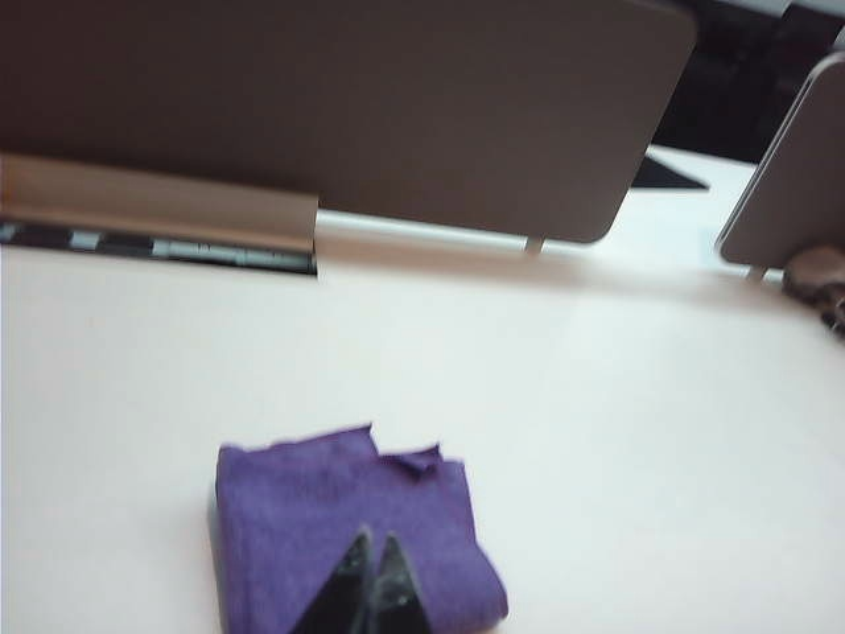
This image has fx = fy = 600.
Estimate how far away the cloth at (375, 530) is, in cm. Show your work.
Actual span ≈ 16.1 cm
Opposite edges: (221, 530), (473, 530)
Apparent span = 473 - 221 = 252 px
Depth = focal length · actual span / apparent span = 600 · 16.1 / 252 = 38.3 cm
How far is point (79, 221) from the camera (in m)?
0.64
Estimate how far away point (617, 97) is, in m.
0.73
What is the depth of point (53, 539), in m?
0.35
